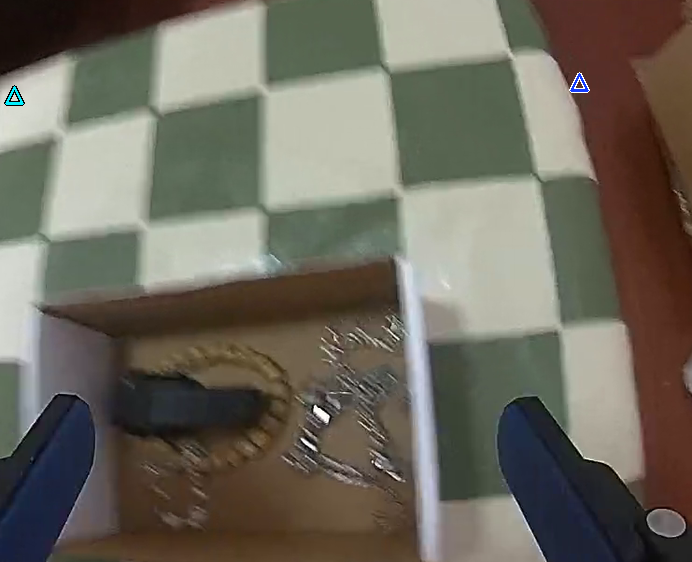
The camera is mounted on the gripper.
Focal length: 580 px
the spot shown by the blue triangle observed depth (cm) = 78.6
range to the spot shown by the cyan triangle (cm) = 38.6
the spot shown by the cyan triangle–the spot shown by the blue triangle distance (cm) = 75.3
